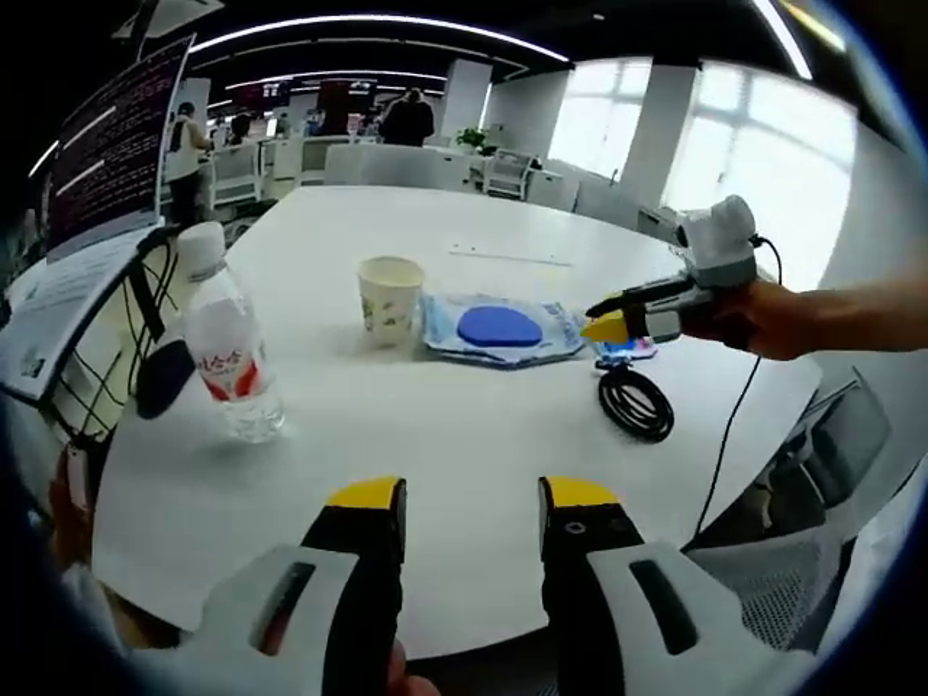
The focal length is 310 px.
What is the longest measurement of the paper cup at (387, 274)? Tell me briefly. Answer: Roughly 9.5 centimeters at its longest.
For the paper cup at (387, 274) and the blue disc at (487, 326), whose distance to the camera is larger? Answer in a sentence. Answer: The farther one is the blue disc.
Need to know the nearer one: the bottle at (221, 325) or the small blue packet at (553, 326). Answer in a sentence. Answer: It's the bottle.
